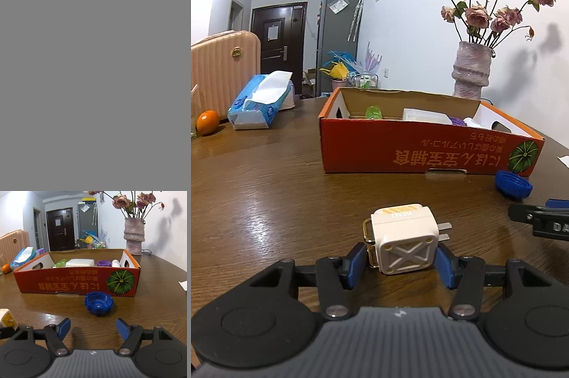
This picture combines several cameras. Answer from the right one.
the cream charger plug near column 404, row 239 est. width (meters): 0.041
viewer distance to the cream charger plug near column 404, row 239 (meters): 0.129
